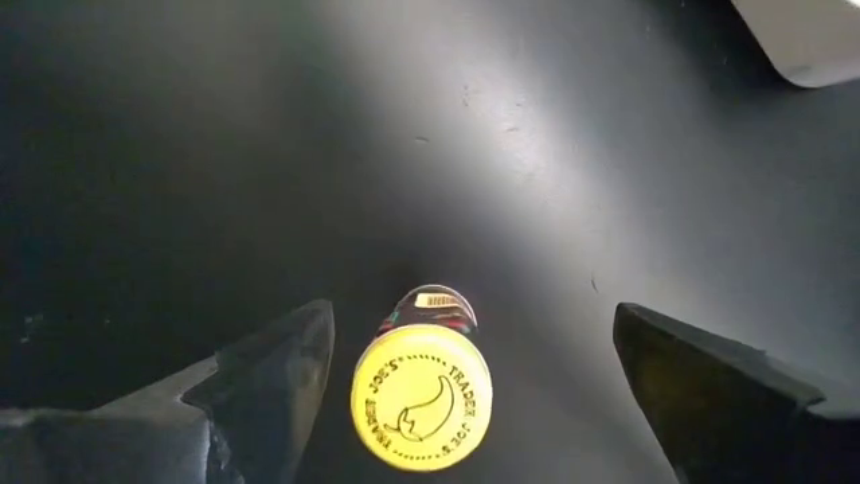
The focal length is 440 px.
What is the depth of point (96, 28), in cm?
25.7
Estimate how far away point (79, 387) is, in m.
0.269
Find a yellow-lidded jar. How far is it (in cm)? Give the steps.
Pixel: (419, 394)
Edges: (354, 378), (491, 378)
Apparent span = 491 - 354 = 137 px
Actual span ≈ 4.7 cm
Depth = focal length × actual span / apparent span = 440 × 4.7 / 137 = 15.1 cm
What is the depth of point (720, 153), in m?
0.240
